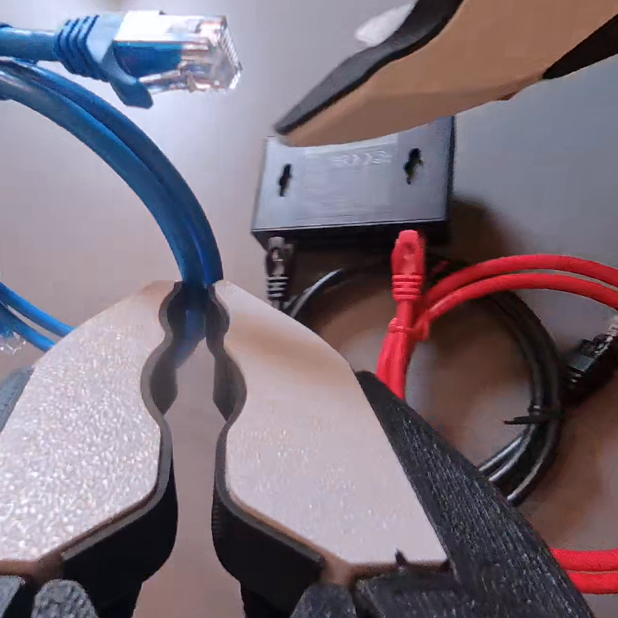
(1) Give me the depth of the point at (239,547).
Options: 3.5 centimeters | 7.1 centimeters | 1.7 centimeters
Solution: 7.1 centimeters
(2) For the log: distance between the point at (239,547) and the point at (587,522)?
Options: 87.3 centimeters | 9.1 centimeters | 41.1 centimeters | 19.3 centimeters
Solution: 19.3 centimeters
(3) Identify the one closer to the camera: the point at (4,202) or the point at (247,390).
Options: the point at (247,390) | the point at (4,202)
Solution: the point at (247,390)
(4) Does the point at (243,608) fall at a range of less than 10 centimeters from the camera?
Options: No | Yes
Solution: No
